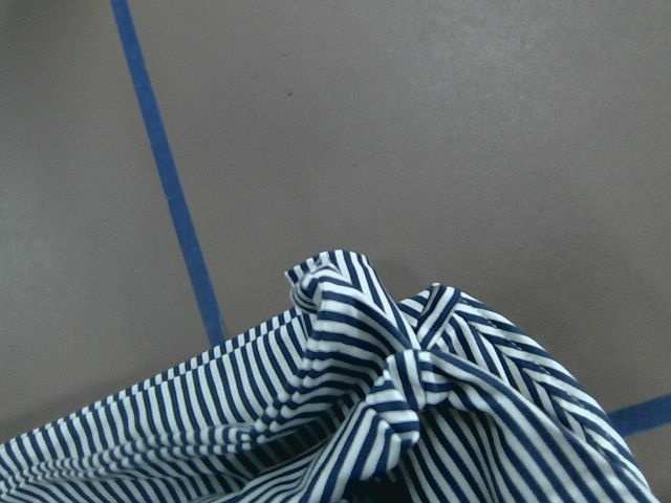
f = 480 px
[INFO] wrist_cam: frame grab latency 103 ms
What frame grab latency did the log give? The log gave 103 ms.
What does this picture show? A piece of navy and white striped fabric, bunched up and knotted, lies on a plain grey-brown surface marked with blue lines.
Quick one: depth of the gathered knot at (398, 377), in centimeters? I'd estimate 16.0 cm.
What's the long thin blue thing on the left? It's a strip that looks like blue tape on the surface.
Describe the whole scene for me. Striped navy and white cloth fills the lower part of the view, with folds and a knotted section near the middle. The surface under it is a dull grey-brown, with one blue strip running down the left side and another showing at the lower right. The rest of the surface is mostly bare.
